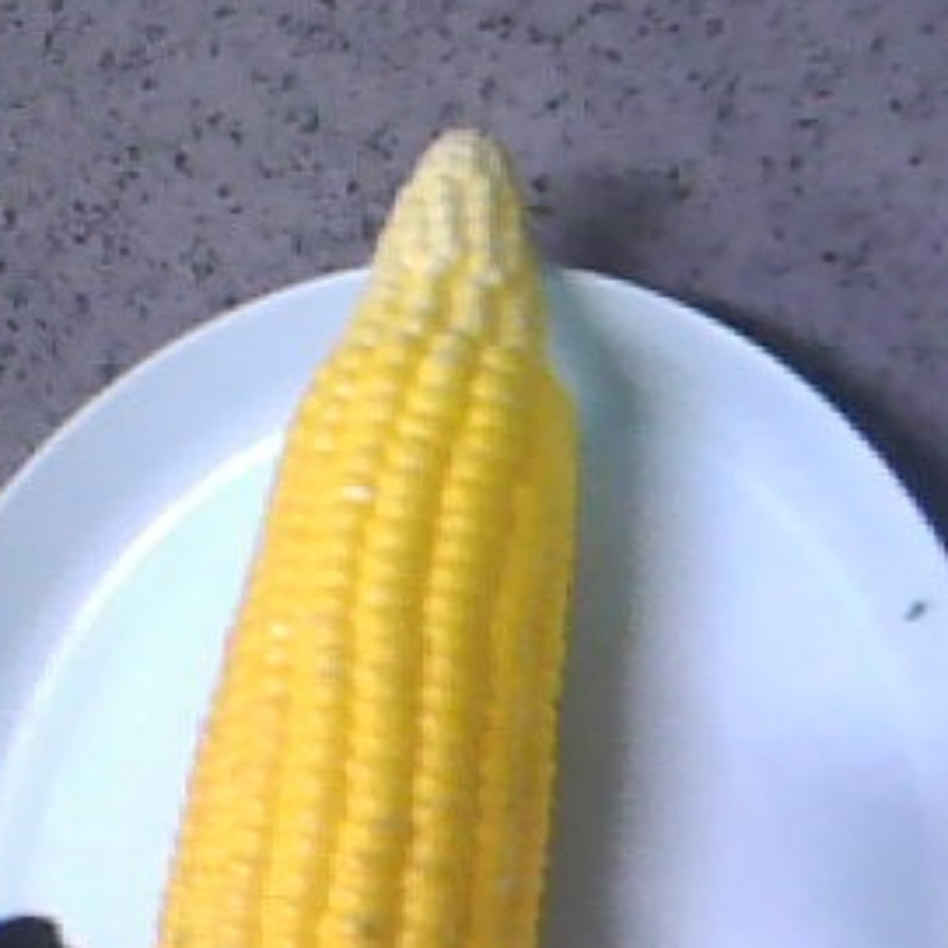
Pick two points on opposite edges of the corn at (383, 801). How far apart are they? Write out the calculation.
Physical size ≈ 4.6 cm
Edge pixels: (194, 771), (550, 828)
Size in the image = sqrt((550 - 194)^2 + (828 - 771)^2) = 361 px
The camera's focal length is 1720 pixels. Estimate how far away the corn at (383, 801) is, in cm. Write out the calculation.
Distance = focal length * physical size / size in the image = 1720 * 4.6 / 361 = 21.9 cm
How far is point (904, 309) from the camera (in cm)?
24.2
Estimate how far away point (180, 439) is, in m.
0.270
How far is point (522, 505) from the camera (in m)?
0.217
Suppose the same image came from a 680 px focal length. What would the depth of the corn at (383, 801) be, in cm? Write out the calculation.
Distance = focal length * physical size / size in the image = 680 * 4.6 / 361 = 8.7 cm
